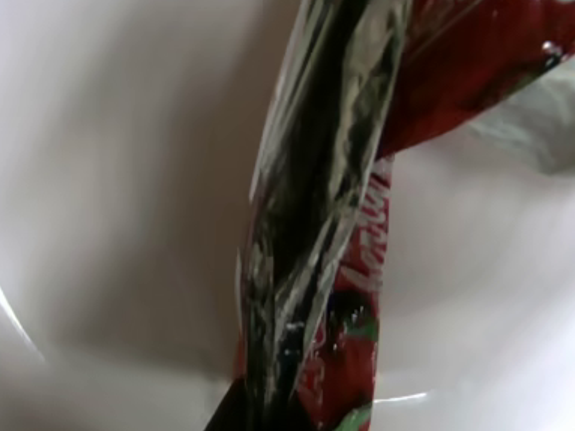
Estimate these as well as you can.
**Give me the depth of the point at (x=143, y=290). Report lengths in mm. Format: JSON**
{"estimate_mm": 99}

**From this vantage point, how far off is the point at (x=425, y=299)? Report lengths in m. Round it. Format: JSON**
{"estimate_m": 0.10}

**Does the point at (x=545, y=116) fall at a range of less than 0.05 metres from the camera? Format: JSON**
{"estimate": false}

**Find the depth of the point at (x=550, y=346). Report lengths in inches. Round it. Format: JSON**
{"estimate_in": 4}

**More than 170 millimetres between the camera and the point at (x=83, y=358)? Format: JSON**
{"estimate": false}

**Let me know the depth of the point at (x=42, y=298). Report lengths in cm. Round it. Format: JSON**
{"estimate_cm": 10}

